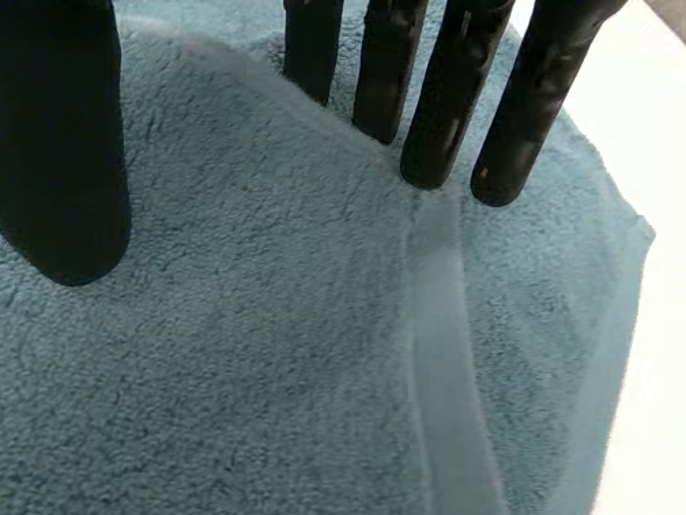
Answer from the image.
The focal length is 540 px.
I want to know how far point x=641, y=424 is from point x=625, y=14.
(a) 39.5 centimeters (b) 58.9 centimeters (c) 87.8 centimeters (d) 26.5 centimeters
(a)
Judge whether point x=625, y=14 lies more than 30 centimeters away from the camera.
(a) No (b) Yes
(b)
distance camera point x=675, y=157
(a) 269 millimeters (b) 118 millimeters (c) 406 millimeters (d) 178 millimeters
(c)
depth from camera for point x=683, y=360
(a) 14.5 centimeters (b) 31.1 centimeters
(b)
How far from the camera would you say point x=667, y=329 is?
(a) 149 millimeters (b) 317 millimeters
(b)
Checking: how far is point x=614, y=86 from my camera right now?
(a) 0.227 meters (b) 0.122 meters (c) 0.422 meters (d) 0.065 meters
(c)
